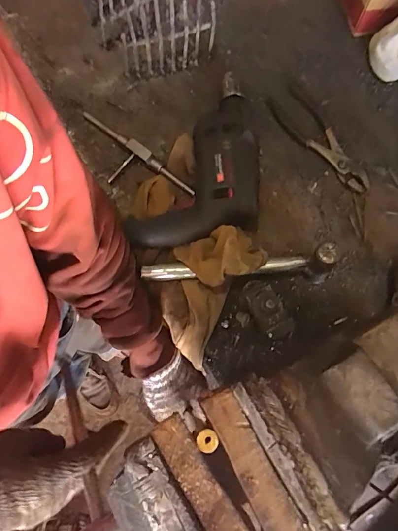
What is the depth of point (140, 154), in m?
0.509
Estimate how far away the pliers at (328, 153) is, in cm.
56.2
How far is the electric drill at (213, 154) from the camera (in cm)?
50.8
